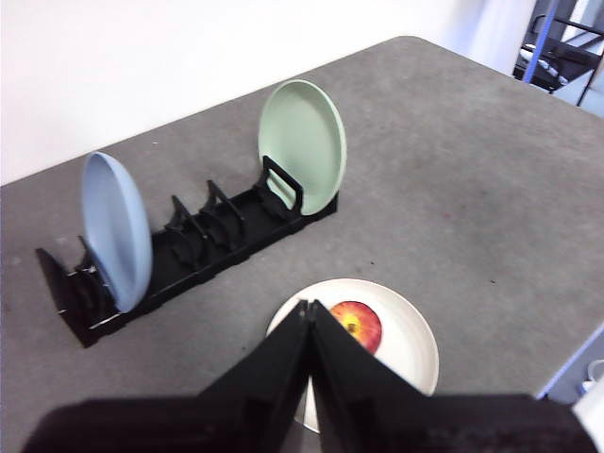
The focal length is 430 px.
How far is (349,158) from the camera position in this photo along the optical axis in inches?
30.97

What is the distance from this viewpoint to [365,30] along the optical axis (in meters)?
1.065

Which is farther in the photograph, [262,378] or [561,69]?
[561,69]

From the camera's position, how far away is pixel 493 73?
38.99 inches

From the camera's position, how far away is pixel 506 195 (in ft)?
2.332

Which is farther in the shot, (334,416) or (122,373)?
(122,373)

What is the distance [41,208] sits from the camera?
0.709 m

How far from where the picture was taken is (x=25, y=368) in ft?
1.697

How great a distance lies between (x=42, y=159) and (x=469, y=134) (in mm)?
791

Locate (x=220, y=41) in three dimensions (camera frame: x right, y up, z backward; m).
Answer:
(-0.175, 0.365, -0.848)

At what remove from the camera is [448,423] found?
53 mm

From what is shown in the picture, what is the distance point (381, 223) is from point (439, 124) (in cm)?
30.6

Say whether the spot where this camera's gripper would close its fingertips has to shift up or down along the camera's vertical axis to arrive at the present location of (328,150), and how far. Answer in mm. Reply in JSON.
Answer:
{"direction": "up", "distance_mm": 137}

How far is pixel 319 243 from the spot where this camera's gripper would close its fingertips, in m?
0.515

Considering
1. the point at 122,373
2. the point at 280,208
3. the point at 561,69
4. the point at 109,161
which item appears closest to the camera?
the point at 109,161

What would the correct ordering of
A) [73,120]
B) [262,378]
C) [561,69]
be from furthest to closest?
[561,69] > [73,120] > [262,378]

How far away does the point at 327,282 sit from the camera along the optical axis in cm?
58.1

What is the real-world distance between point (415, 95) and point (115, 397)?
792 mm

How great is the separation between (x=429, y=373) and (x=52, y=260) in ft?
1.625

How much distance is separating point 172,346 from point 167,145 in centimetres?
43.2

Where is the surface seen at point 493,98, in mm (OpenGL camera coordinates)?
(391, 273, -916)

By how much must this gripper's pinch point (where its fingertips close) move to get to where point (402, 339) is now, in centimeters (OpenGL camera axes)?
(11.5, -11.2, -39.7)

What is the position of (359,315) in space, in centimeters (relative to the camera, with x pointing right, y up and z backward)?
(6.4, -11.3, -54.7)

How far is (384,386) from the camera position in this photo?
0.082 meters

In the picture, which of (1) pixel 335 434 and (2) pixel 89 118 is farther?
(2) pixel 89 118

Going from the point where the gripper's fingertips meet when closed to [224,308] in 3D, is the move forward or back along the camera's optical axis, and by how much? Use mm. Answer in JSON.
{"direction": "forward", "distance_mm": 440}

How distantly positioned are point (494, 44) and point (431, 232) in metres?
1.111
